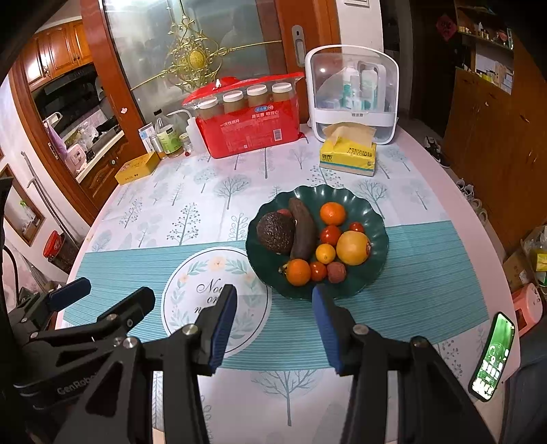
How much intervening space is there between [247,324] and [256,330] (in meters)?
0.017

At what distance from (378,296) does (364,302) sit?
26 mm

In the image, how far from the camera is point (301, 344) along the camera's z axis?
260 mm

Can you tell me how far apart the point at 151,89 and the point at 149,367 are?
0.893 metres

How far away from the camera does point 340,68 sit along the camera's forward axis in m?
0.440

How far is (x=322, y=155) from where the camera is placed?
0.462m

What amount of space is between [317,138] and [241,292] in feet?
1.652

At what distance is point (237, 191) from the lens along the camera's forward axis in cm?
48.1

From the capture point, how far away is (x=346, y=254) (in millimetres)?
294

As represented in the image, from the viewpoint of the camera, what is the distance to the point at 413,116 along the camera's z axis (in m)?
2.249

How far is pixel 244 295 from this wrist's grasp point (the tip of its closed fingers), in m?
0.206

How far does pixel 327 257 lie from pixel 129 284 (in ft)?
1.321

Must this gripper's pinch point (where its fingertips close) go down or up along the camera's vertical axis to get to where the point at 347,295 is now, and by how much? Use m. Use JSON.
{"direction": "down", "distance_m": 0.047}

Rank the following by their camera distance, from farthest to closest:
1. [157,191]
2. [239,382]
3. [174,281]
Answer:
[157,191]
[174,281]
[239,382]

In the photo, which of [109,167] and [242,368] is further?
[109,167]

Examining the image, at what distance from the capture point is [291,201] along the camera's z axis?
39.1 cm

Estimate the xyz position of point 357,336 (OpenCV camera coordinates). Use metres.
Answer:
(0.032, 0.039, 0.070)

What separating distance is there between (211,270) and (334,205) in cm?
24.5

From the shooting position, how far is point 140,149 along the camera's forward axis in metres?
0.731

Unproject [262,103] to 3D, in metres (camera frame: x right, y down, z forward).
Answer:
(-0.033, -0.348, 0.476)

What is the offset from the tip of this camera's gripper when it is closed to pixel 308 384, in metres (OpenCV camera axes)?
(0.044, 0.161, 0.094)

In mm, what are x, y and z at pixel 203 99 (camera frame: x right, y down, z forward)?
(-187, -357, 445)

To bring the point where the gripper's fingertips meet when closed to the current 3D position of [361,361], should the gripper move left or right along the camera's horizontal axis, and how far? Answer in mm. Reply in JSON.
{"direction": "right", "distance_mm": 28}

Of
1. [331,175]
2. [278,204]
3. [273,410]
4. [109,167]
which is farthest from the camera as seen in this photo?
[109,167]

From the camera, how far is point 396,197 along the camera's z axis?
15.58 inches

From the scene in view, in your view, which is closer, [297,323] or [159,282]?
[297,323]

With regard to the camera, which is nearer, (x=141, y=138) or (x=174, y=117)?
(x=174, y=117)
